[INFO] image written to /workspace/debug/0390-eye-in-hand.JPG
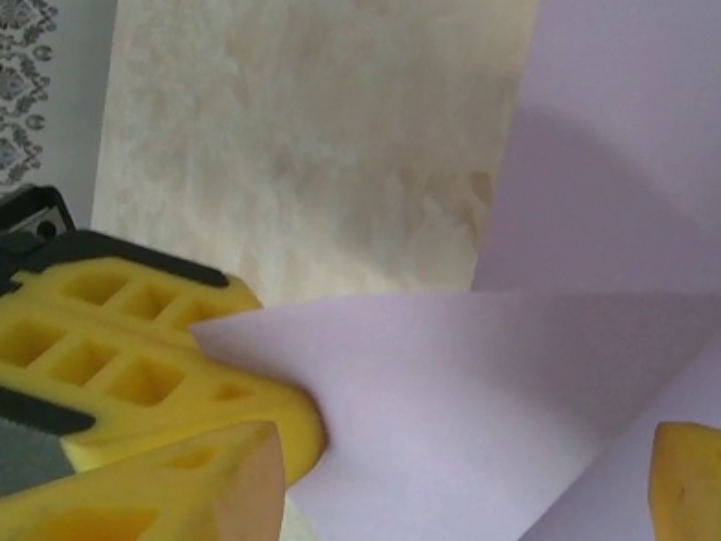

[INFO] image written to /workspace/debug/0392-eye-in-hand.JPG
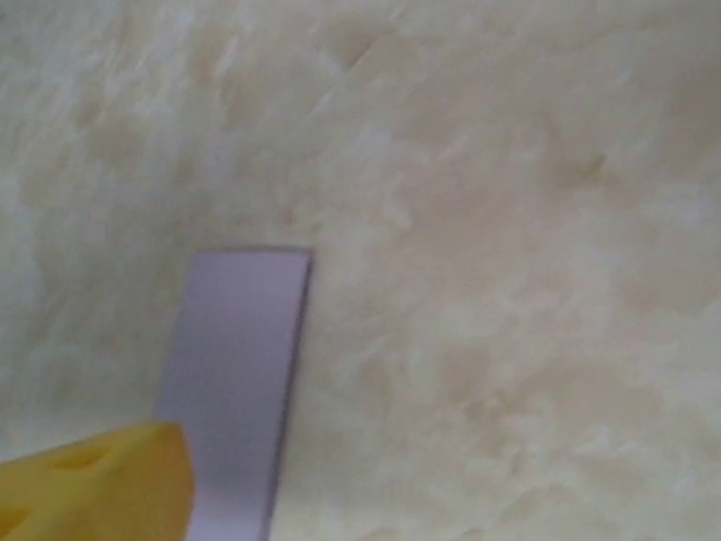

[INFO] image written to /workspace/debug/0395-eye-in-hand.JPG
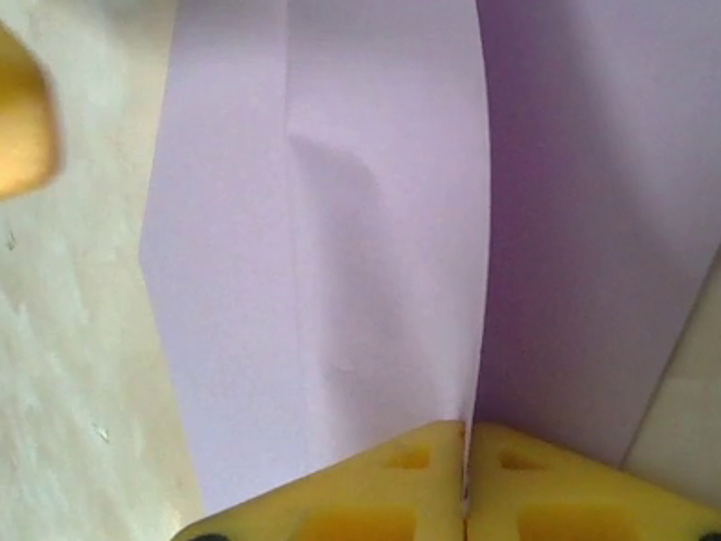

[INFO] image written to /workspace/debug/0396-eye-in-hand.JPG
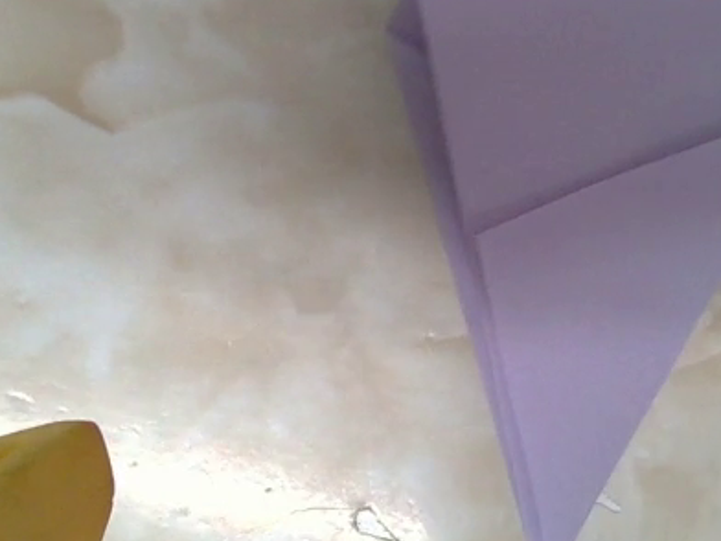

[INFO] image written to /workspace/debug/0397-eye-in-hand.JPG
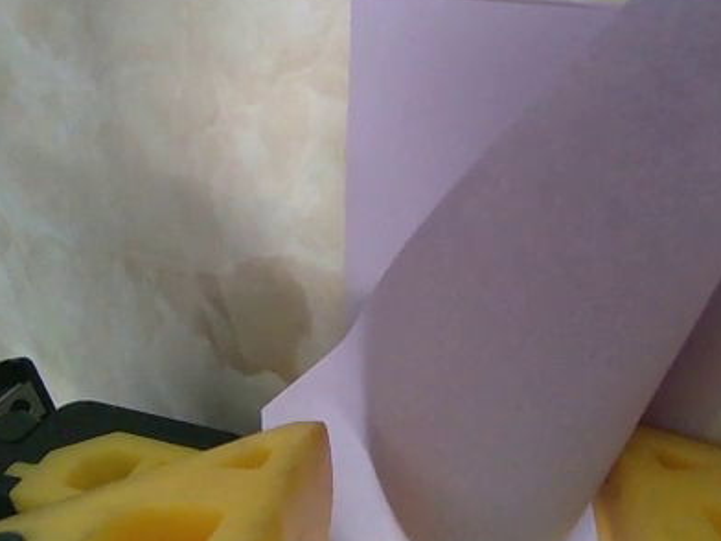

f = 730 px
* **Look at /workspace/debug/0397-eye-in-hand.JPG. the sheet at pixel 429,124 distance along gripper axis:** 3 cm
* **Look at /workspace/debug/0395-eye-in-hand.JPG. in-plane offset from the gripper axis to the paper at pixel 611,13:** right: 1 cm; up: 6 cm
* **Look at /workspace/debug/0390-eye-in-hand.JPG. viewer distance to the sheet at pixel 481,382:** 11 cm
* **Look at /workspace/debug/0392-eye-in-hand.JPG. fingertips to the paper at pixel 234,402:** 26 cm
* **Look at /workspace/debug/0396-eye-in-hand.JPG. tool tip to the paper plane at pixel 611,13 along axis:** 10 cm
